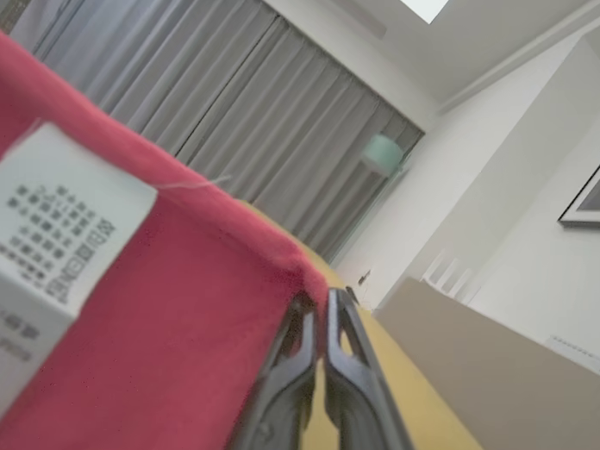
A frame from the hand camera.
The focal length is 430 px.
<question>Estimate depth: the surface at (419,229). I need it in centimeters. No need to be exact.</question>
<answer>199 cm</answer>
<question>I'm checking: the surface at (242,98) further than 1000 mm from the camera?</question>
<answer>yes</answer>
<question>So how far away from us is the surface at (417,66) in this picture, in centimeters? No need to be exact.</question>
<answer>340 cm</answer>
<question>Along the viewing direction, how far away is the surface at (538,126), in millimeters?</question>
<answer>1789 mm</answer>
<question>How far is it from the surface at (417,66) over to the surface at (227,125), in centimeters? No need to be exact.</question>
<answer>159 cm</answer>
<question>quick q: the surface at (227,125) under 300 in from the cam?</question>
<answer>yes</answer>
